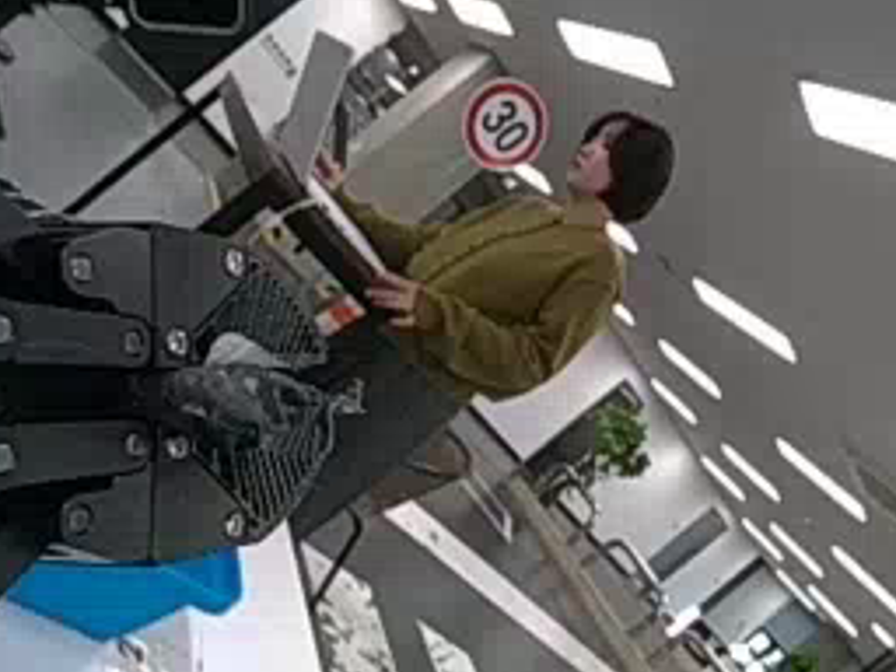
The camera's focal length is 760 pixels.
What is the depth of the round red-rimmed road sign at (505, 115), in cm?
363.4
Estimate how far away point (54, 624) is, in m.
0.422
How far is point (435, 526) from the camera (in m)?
4.745
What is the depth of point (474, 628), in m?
3.937
